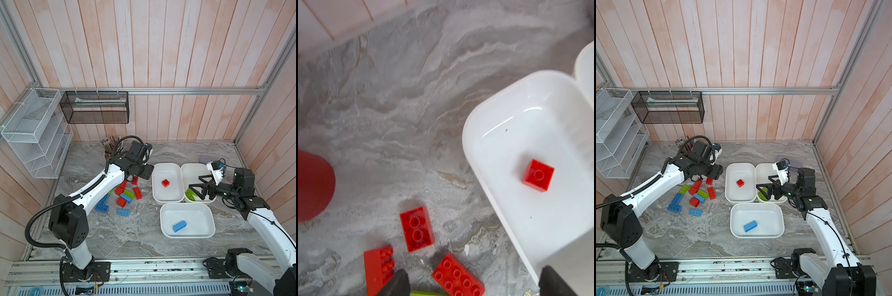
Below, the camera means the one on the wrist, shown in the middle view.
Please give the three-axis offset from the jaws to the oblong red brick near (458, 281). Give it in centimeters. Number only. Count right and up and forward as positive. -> -2, -14, +10
